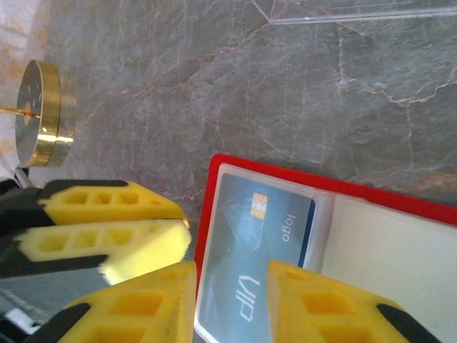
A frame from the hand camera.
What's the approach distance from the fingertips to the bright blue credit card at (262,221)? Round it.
3 cm.
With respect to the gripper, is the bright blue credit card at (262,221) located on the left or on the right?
Right.
